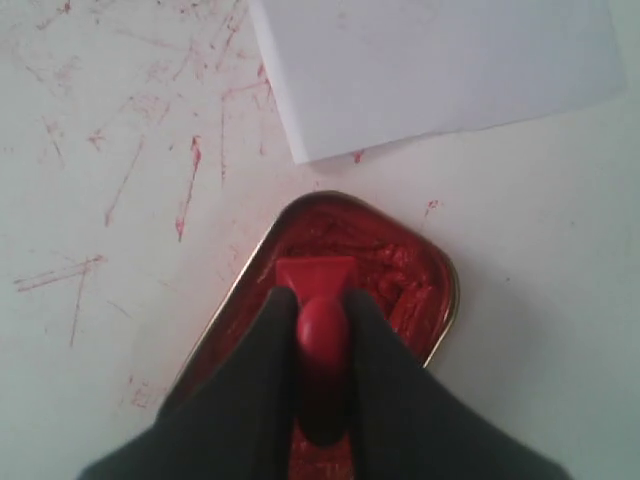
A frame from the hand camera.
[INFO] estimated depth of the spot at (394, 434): 67 mm
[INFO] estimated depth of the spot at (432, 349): 196 mm
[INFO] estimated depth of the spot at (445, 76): 228 mm
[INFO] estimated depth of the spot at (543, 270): 225 mm
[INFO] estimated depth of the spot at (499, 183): 225 mm
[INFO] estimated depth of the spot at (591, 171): 230 mm
